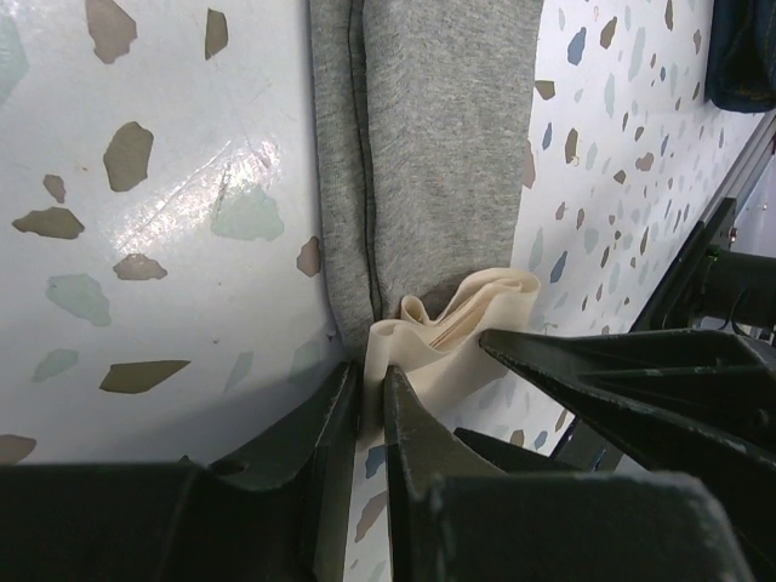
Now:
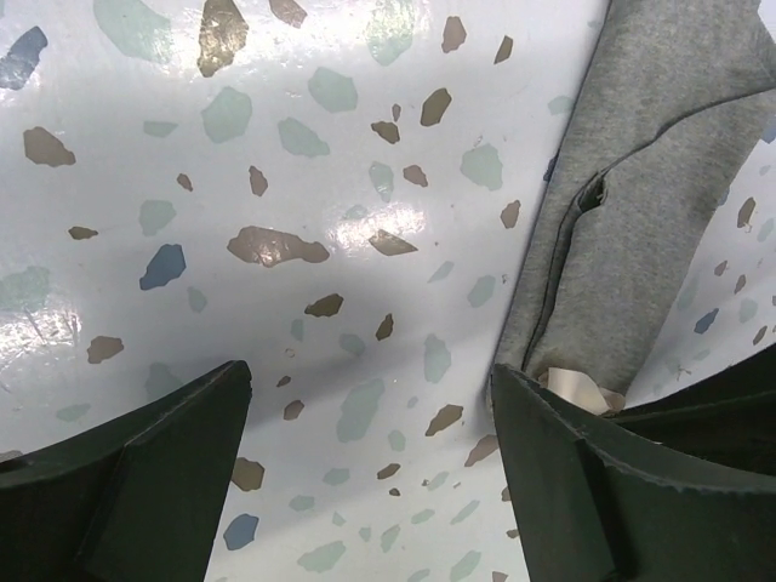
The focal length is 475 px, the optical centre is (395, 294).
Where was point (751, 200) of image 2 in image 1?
[573, 131]
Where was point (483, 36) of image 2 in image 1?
[168, 19]
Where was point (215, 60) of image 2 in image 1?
out of view
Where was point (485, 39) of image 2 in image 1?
[174, 23]
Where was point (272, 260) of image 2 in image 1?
out of view
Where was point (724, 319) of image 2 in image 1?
[573, 258]
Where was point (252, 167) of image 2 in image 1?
out of view
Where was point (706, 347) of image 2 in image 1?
[563, 291]
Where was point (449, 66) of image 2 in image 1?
[124, 78]
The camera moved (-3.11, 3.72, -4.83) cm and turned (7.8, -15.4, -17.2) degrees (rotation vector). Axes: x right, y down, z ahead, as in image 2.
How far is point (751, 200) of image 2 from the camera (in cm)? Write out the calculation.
Match in image 1: (573, 131)
Lens distortion: small
Without the rotation = (573, 131) rotated by (-7.8, 15.4, 17.2) degrees = (768, 267)
Shift in y = 267 - 200 = 67 px
Pixels from centre = 267 - 294 = -27 px
Depth = (focal length · move down - pixels from centre · move ahead) / shift = (475 · 3.72 - (-27) · (-4.83)) / 67 = (1767 - 130.41) / 67 = 1636.59 / 67 = 24.4 cm
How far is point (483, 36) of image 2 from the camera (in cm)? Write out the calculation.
Match in image 1: (168, 19)
Lens distortion: small
Without the rotation = (168, 19) rotated by (-7.8, 15.4, 17.2) degrees = (387, 83)
Shift in x = 387 - 483 = -96 px
Pixels from centre = 387 - 395 = -8 px
Depth = (focal length · move right - pixels from centre · move ahead) / shift = (475 · (-3.11) - (-8) · (-4.83)) / (-96) = (-1477.25 - 38.64) / (-96) = -1515.89 / (-96) = 15.8 cm
